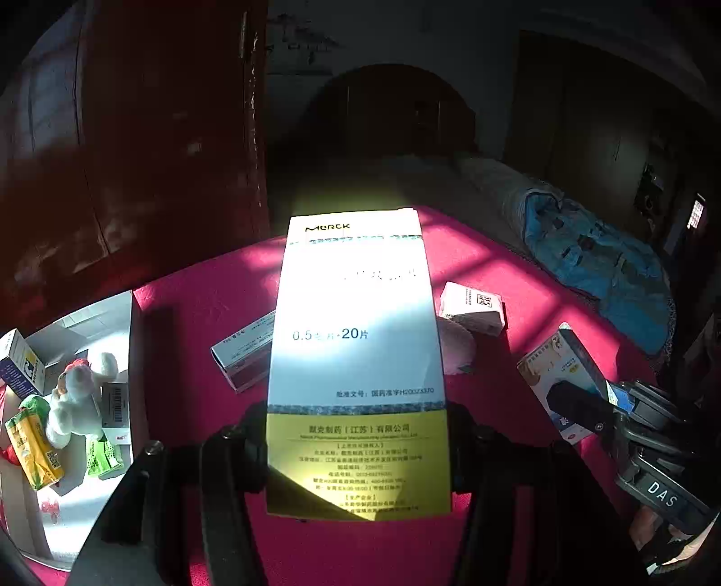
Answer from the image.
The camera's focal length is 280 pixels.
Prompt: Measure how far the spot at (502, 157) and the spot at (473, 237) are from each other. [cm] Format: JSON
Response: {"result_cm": 345.5}

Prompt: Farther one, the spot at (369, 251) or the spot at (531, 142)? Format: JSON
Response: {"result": "spot at (531, 142)"}

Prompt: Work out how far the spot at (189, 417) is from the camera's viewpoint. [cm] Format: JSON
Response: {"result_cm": 20.1}

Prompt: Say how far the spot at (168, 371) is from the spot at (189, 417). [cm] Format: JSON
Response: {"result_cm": 6.3}

